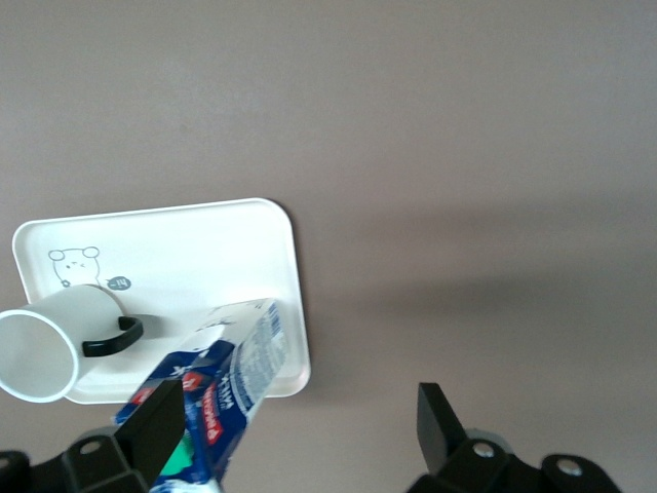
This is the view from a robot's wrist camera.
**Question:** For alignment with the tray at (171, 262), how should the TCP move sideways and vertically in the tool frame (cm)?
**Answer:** left by 15.6 / up by 1.5

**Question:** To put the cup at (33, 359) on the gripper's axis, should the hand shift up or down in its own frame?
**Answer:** down

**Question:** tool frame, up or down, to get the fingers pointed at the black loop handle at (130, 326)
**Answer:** down

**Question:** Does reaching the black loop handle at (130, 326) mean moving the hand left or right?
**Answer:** left

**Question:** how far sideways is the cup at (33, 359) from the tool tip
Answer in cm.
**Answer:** left by 29.3

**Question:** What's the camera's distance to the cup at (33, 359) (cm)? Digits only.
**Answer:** 40.4

